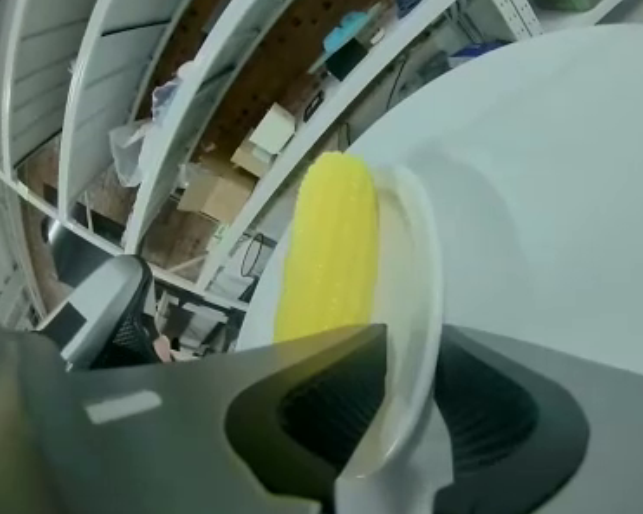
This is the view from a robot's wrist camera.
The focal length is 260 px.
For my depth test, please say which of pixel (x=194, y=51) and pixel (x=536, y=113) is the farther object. pixel (x=194, y=51)
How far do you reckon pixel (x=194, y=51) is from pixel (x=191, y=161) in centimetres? 63
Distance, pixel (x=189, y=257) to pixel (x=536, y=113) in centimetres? 254
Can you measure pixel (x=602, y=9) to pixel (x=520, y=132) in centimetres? 117
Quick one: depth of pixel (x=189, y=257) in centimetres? 231
